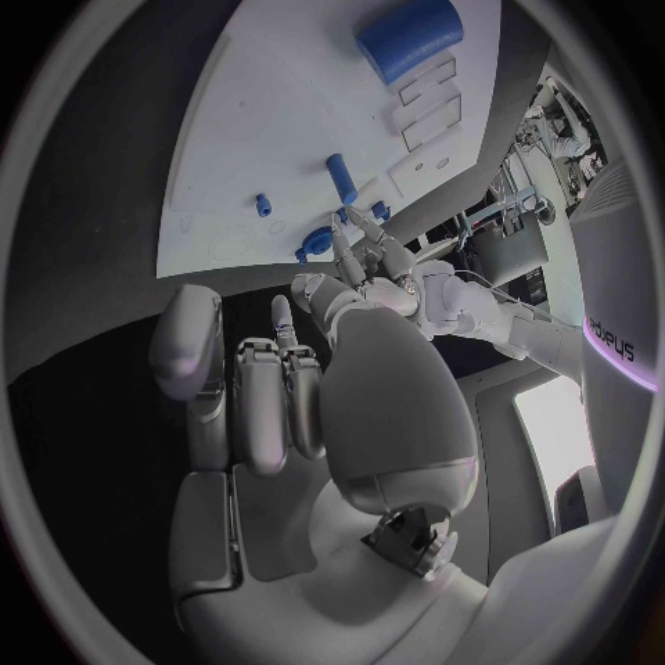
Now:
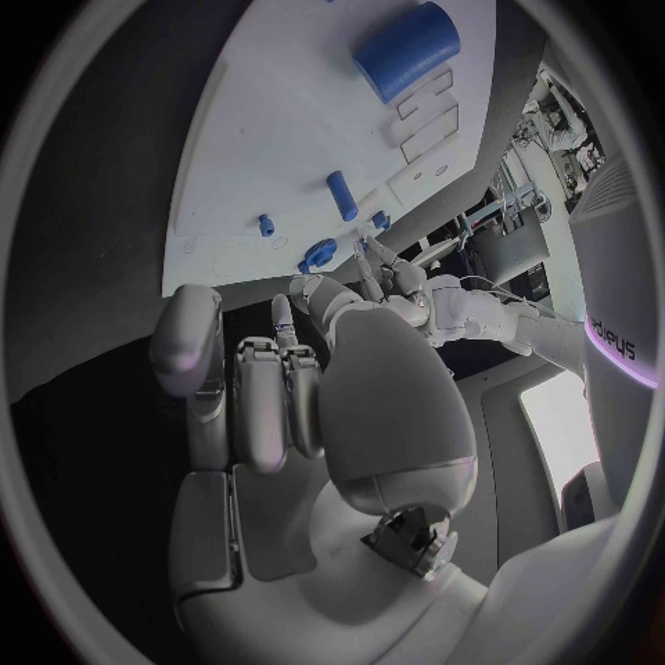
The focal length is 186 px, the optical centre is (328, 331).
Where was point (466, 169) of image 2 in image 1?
[467, 165]
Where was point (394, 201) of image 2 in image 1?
[394, 192]
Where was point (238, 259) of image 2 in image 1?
[235, 242]
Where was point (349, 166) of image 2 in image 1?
[350, 151]
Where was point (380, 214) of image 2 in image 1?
[380, 204]
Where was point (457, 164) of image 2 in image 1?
[459, 158]
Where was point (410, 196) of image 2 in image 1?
[411, 187]
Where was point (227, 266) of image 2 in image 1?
[223, 249]
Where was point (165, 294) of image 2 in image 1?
[159, 275]
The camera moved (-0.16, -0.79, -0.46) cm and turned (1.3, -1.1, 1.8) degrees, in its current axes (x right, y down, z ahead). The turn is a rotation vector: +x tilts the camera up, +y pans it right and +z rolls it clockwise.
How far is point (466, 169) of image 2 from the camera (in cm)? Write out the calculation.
In image 1: (467, 165)
Lens distortion: too large to triangulate
Depth ≈ 24.3 cm
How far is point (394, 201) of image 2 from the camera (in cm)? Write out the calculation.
In image 1: (394, 192)
Lens distortion: too large to triangulate
Depth ≈ 27.0 cm
